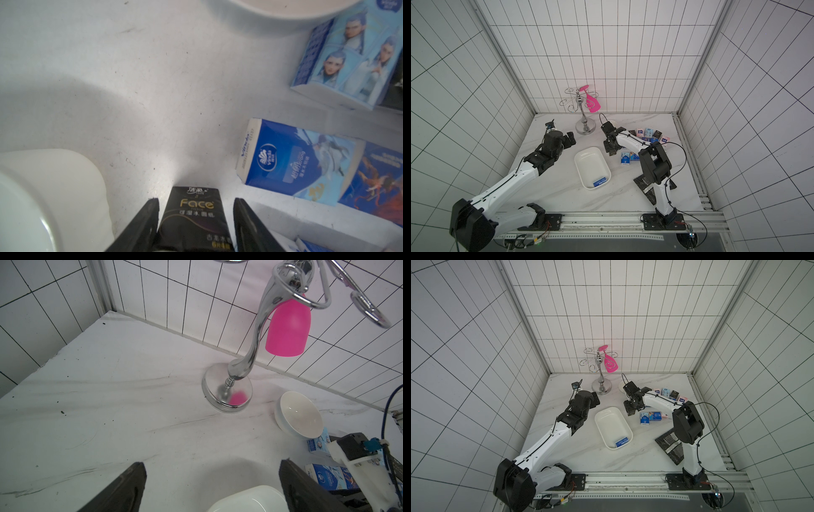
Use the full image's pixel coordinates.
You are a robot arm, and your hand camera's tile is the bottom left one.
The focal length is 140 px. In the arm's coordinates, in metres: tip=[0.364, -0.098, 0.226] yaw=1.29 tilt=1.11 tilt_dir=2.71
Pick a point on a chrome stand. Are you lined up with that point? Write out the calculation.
Chrome stand: at (227, 391)
Where the gripper would land, going straight down: (175, 484)
Error right in the picture ≈ 0.113 m
Error up in the picture ≈ 0.196 m
Picture right, in the arm's axes = (cos(yaw), sin(yaw)) = (cos(1.29), sin(1.29)) = (0.277, 0.961)
Picture up, in the arm's axes = (-sin(yaw), cos(yaw)) = (-0.961, 0.277)
Move = error right * picture right + error up * picture up = 0.113 * (0.277, 0.961) + 0.196 * (-0.961, 0.277) = (-0.157, 0.163) m
Target = tip + move = (0.364, -0.098) + (-0.157, 0.163) = (0.207, 0.065) m
Length of the move = sqrt((-0.157)^2 + 0.163^2) = 0.226 m
Lined up (within 0.02 m)? 0.226 >= 0.02, so no
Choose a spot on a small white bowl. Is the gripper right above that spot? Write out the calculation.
Small white bowl: at (298, 417)
Where the gripper would land, going straight down: (175, 484)
Error right in the picture ≈ 0.316 m
Error up in the picture ≈ 0.146 m
Picture right, in the arm's axes = (cos(yaw), sin(yaw)) = (cos(1.29), sin(1.29)) = (0.277, 0.961)
Picture up, in the arm's axes = (-sin(yaw), cos(yaw)) = (-0.961, 0.277)
Move = error right * picture right + error up * picture up = 0.316 * (0.277, 0.961) + 0.146 * (-0.961, 0.277) = (-0.053, 0.344) m
Target = tip + move = (0.364, -0.098) + (-0.053, 0.344) = (0.311, 0.246) m
Length of the move = sqrt((-0.053)^2 + 0.344^2) = 0.348 m
Lined up (within 0.02 m)? 0.348 >= 0.02, so no
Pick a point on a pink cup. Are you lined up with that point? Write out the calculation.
Pink cup: at (287, 330)
Where the gripper would land, going straight down: (175, 484)
Error right in the picture ≈ 0.163 m
Error up in the picture ≈ 0.224 m
Picture right, in the arm's axes = (cos(yaw), sin(yaw)) = (cos(1.29), sin(1.29)) = (0.277, 0.961)
Picture up, in the arm's axes = (-sin(yaw), cos(yaw)) = (-0.961, 0.277)
Move = error right * picture right + error up * picture up = 0.163 * (0.277, 0.961) + 0.224 * (-0.961, 0.277) = (-0.170, 0.219) m
Target = tip + move = (0.364, -0.098) + (-0.170, 0.219) = (0.194, 0.121) m
Length of the move = sqrt((-0.170)^2 + 0.219^2) = 0.277 m
Lined up (within 0.02 m)? 0.277 >= 0.02, so no
